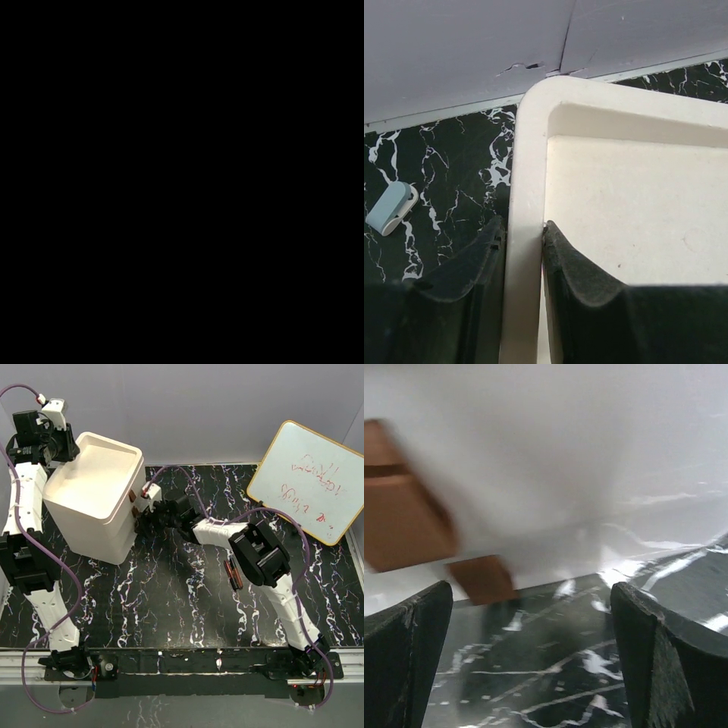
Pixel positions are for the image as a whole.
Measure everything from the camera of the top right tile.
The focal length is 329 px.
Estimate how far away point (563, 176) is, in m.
0.169
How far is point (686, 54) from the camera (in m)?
0.472
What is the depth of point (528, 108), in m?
0.143
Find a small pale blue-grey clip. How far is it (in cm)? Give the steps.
Location: (390, 207)
Opposite edges: (375, 229), (409, 184)
Size in the image = √((409 − 375)² + (229 − 184)²) = 56 px
True size ≈ 6.3 cm
Depth = focal length × true size ÷ size in the image = 329 × 6.3 ÷ 56 = 37.0 cm
